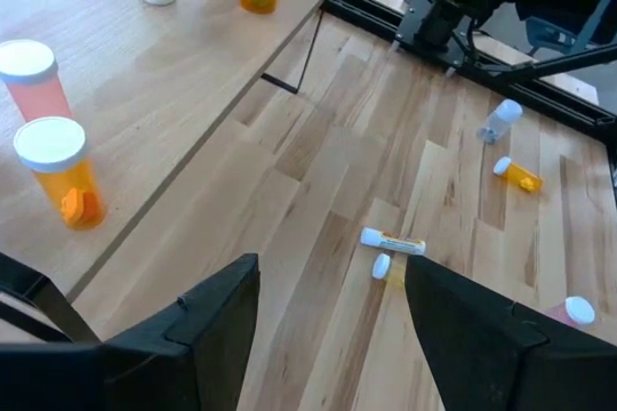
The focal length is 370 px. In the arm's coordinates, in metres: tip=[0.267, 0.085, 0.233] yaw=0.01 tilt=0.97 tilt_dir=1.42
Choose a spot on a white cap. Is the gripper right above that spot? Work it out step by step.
White cap: at (50, 147)
Spot straight below the gripper: (250, 394)
Error right in the image: about -0.111 m
Error up in the image: about 0.060 m
Image right, in the arm's axes = (cos(yaw), sin(yaw)) = (cos(0.01), sin(0.01)) = (1.000, 0.010)
Image up, in the arm's axes = (-sin(yaw), cos(yaw)) = (-0.010, 1.000)
Move = error right * image right + error up * image up = -0.111 * (1.000, 0.010) + 0.060 * (-0.010, 1.000) = (-0.112, 0.059) m
Goal = tip + move = (0.267, 0.085) + (-0.112, 0.059) = (0.155, 0.144) m
Length of the move = sqrt((-0.112)^2 + 0.059^2) = 0.127 m
Lined up (within 0.02 m)? 0.127 >= 0.02, so no
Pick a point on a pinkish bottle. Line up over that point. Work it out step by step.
Pinkish bottle: at (23, 62)
Spot straight below the gripper: (250, 394)
Error right in the image: about -0.140 m
Error up in the image: about 0.108 m
Image right, in the arm's axes = (cos(yaw), sin(yaw)) = (cos(0.01), sin(0.01)) = (1.000, 0.010)
Image up, in the arm's axes = (-sin(yaw), cos(yaw)) = (-0.010, 1.000)
Move = error right * image right + error up * image up = -0.140 * (1.000, 0.010) + 0.108 * (-0.010, 1.000) = (-0.141, 0.107) m
Goal = tip + move = (0.267, 0.085) + (-0.141, 0.107) = (0.126, 0.192) m
Length of the move = sqrt((-0.141)^2 + 0.107^2) = 0.177 m
Lined up before the move (within 0.02 m)? 0.177 >= 0.02, so no
